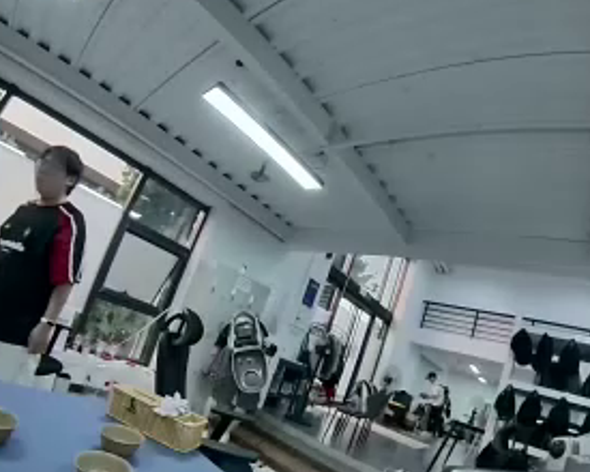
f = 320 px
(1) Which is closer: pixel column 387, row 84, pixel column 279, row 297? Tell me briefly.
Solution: The nearer one is pixel column 387, row 84.
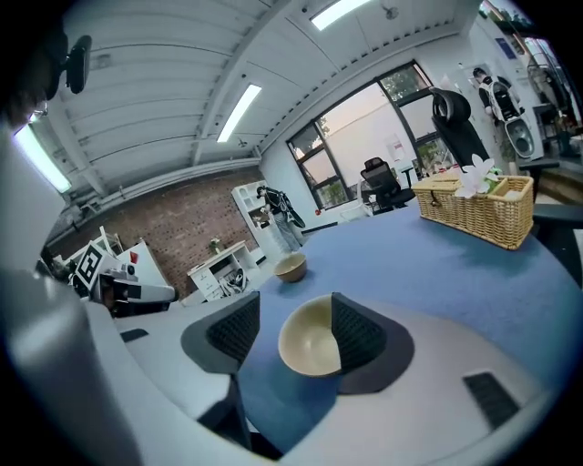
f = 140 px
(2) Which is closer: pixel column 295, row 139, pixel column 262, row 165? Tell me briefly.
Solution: The nearer one is pixel column 295, row 139.
